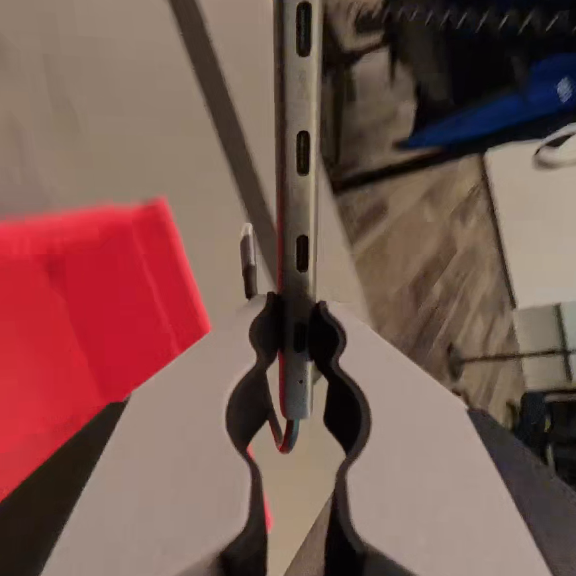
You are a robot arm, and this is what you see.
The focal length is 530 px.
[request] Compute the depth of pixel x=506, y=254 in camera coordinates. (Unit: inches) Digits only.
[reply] 184.5
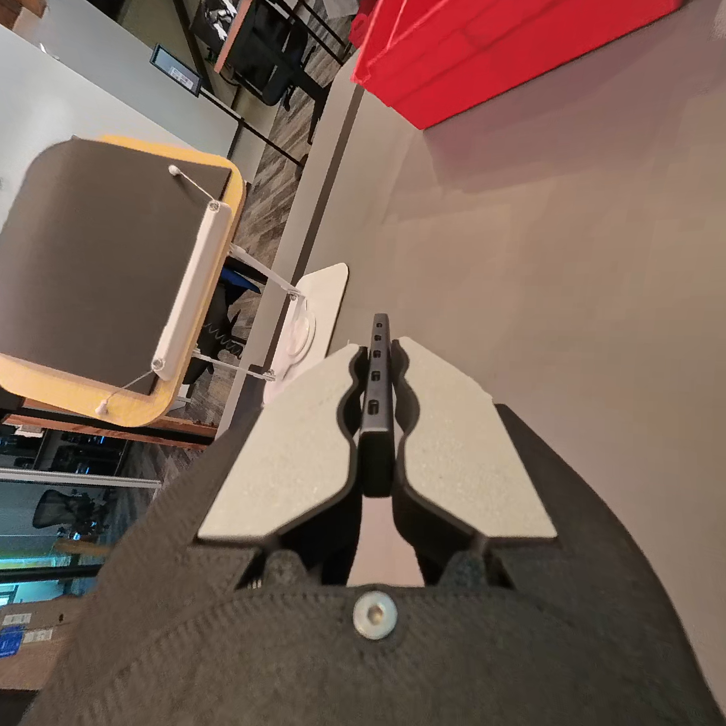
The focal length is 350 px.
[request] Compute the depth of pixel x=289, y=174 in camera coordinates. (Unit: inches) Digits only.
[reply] 139.0
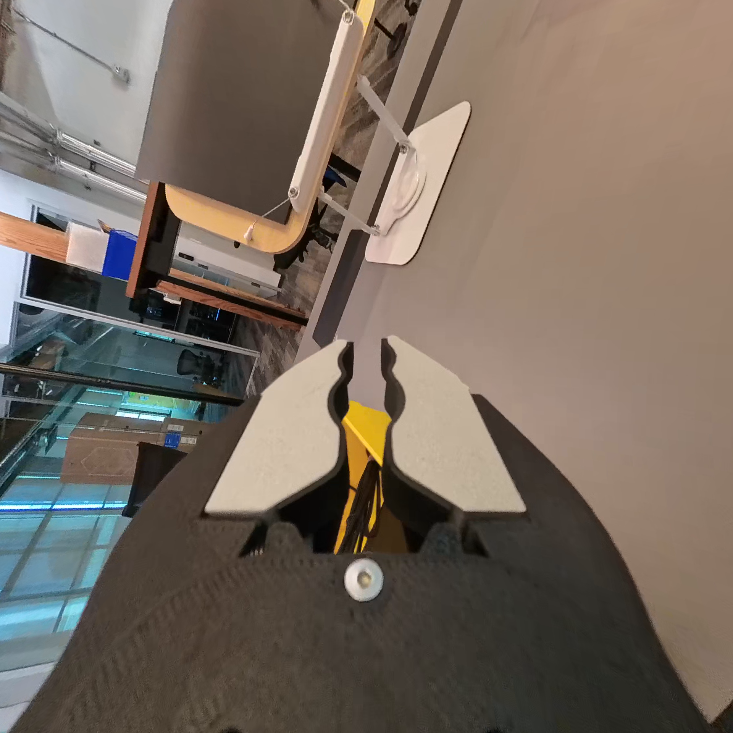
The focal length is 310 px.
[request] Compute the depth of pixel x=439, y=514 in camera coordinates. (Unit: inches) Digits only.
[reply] 2.5
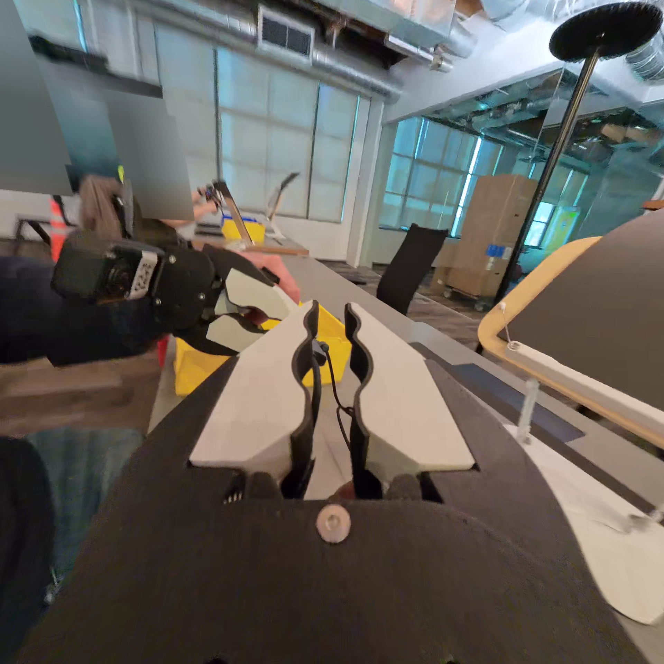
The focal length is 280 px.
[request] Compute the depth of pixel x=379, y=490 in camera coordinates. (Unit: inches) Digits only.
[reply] 13.1
